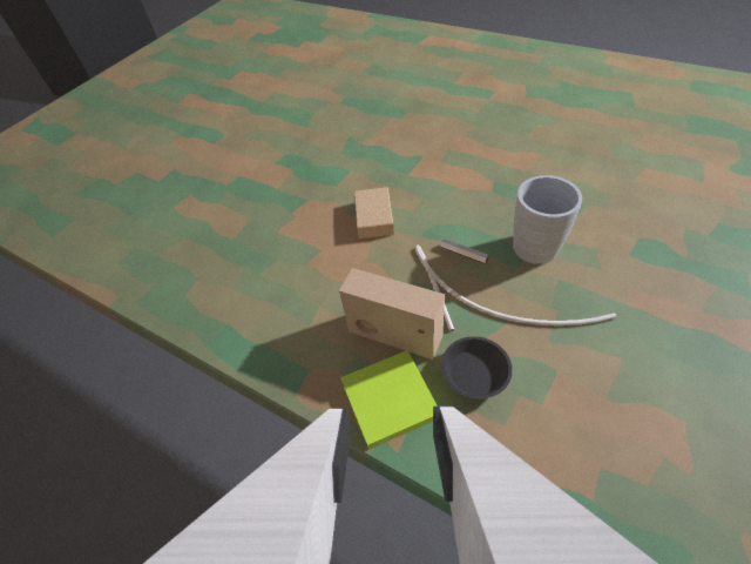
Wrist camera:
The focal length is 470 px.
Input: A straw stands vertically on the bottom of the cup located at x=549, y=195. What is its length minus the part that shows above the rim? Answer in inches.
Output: 2.3
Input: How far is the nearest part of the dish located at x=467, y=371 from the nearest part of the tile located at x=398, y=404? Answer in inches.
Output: 0.6
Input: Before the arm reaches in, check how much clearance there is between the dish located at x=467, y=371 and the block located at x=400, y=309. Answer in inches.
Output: 0.3
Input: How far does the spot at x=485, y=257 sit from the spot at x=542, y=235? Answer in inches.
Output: 2.1
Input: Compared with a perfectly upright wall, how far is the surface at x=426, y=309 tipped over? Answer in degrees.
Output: 90
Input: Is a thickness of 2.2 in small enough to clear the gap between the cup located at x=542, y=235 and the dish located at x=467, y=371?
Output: yes
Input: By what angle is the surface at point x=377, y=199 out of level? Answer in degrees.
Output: 0
